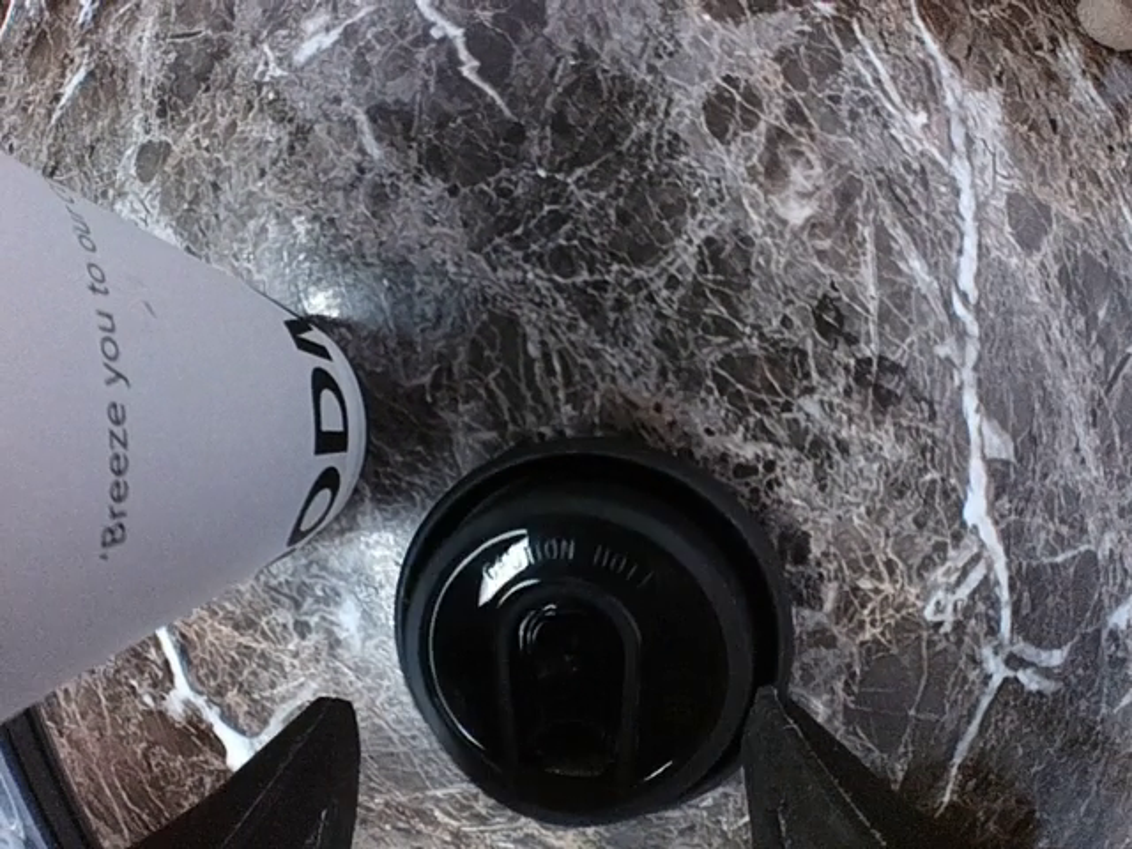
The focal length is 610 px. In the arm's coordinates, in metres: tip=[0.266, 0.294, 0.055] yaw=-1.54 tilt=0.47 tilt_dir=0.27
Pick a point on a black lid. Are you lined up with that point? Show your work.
Black lid: at (595, 627)
Where the gripper would land: (562, 690)
Offset right in the picture ~ 0.006 m
Offset up in the picture ~ 0.014 m
Picture right, in the arm's axes = (cos(yaw), sin(yaw)) = (cos(-1.54), sin(-1.54)) = (0.031, -1.000)
Picture up, in the arm's axes = (-sin(yaw), cos(yaw)) = (1.000, 0.031)
Move = offset right * picture right + offset up * picture up = 0.006 * (0.031, -1.000) + 0.014 * (1.000, 0.031) = (0.014, -0.006) m
Target = tip + move = (0.266, 0.294) + (0.014, -0.006) = (0.280, 0.288) m
Length of the move = sqrt(0.014**2 + (-0.006)**2) = 0.015 m
Lined up (within 0.02 m)? 0.015 < 0.02, so yes
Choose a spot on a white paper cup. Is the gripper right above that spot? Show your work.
White paper cup: at (183, 423)
Where the gripper would land: (562, 690)
Offset right in the picture ~ -0.043 m
Offset up in the picture ~ 0.051 m
Picture right, in the arm's axes = (cos(yaw), sin(yaw)) = (cos(-1.54), sin(-1.54)) = (0.031, -1.000)
Picture up, in the arm's axes = (-sin(yaw), cos(yaw)) = (1.000, 0.031)
Move = offset right * picture right + offset up * picture up = -0.043 * (0.031, -1.000) + 0.051 * (1.000, 0.031) = (0.050, 0.045) m
Target = tip + move = (0.266, 0.294) + (0.050, 0.045) = (0.316, 0.339) m
Length of the move = sqrt(0.050**2 + 0.045**2) = 0.067 m
Lined up (within 0.02 m)? 0.067 >= 0.02, so no
